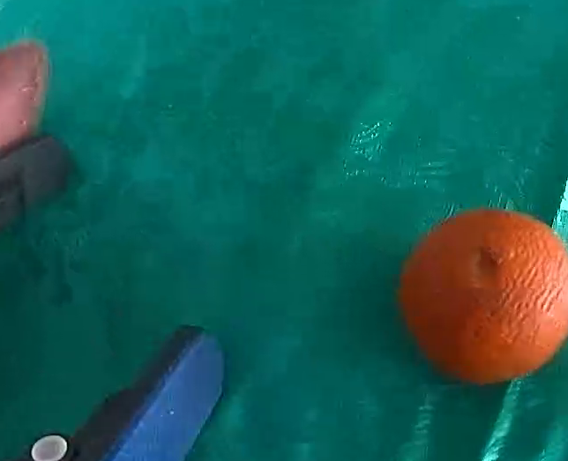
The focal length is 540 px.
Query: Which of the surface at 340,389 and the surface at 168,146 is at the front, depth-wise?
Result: The surface at 340,389 is in front.
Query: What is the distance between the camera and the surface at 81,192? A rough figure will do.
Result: 0.16 m or so.
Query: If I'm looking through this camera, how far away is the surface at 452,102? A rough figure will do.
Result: Depth: 0.14 m.
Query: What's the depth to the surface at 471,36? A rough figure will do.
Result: About 0.14 m.
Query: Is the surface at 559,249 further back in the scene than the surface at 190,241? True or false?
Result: false
